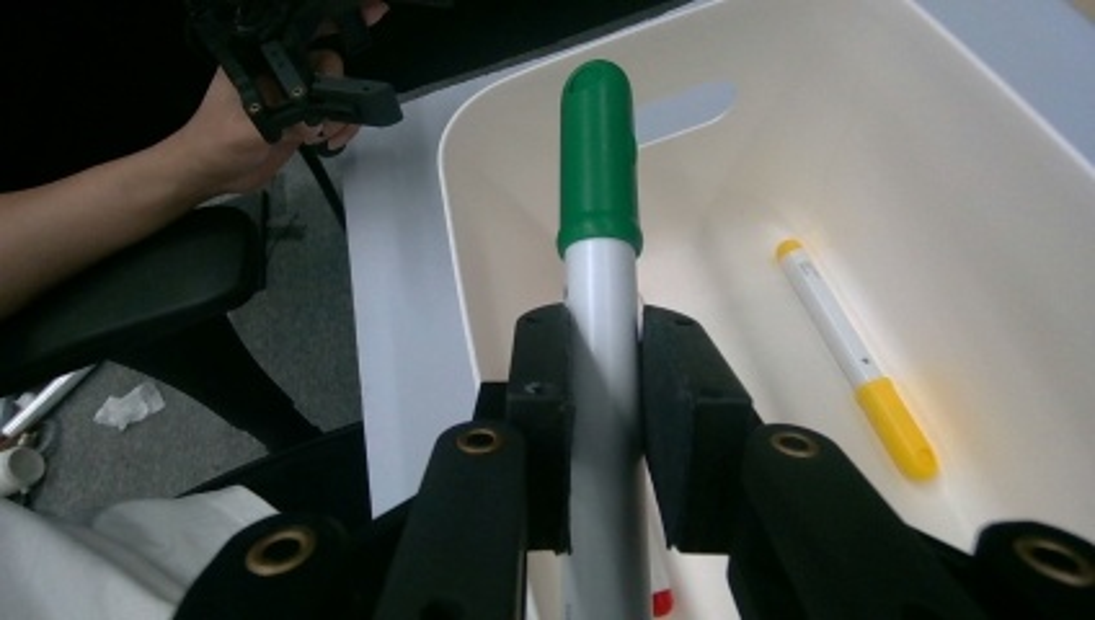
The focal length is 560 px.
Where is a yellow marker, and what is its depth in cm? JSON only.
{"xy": [843, 352], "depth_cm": 27.5}
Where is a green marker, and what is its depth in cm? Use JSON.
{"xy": [595, 156], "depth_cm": 12.4}
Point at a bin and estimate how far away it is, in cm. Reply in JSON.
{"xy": [1021, 218], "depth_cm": 18.1}
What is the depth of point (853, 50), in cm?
22.3
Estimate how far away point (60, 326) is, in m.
0.370
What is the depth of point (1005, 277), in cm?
19.7
